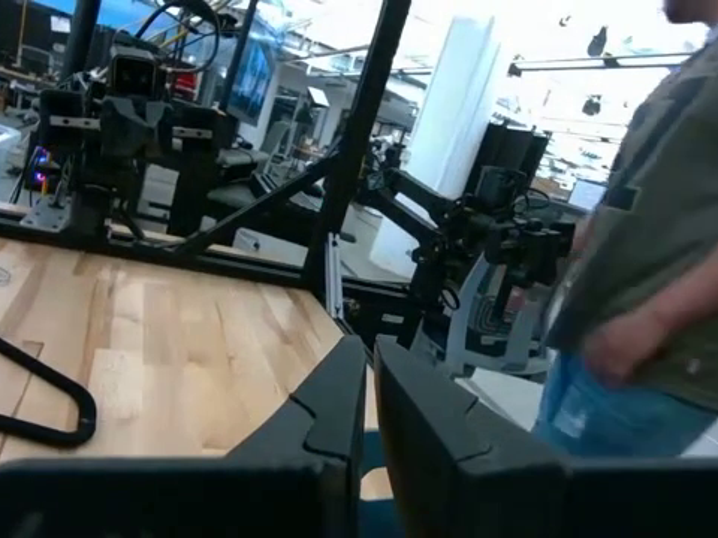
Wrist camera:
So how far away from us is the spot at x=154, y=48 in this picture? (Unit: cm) From the viewpoint of this photo, the spot at x=154, y=48 is 56.1 cm away.
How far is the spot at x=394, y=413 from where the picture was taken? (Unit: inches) Looking through the camera, the spot at x=394, y=413 is about 3.4 in away.
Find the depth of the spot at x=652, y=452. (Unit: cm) The camera is separated from the spot at x=652, y=452 by 83.2 cm.
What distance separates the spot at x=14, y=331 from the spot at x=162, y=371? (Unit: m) The spot at x=14, y=331 and the spot at x=162, y=371 sit about 0.156 m from each other.
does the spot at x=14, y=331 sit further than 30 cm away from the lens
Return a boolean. true
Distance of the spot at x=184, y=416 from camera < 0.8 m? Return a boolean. true
